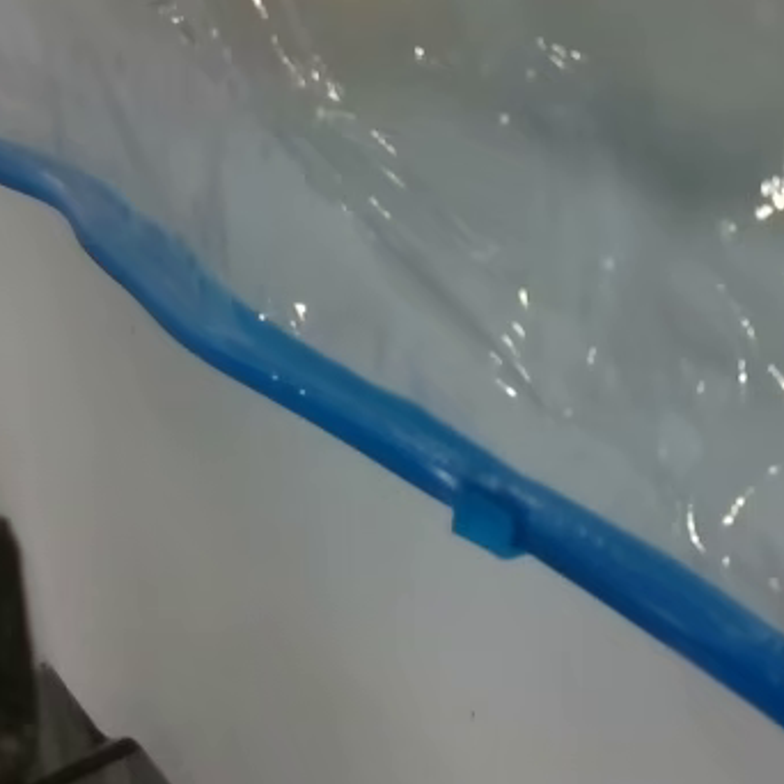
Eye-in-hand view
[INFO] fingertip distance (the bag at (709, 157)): 3.7 inches
